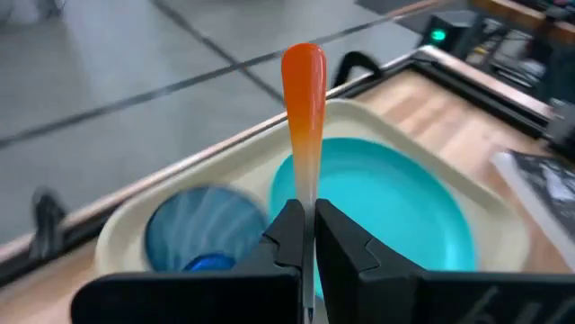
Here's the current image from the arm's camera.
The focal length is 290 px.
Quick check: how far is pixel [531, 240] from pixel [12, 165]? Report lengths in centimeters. 187.2 cm
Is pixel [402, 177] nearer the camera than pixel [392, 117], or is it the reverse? pixel [402, 177]
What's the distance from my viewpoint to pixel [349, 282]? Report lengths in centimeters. 6.3 cm
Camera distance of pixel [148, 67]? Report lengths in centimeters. 198.4 cm
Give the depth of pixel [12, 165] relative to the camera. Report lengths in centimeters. 133.0 cm
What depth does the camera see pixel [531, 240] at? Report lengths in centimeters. 40.6 cm
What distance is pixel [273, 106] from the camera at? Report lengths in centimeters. 189.2 cm
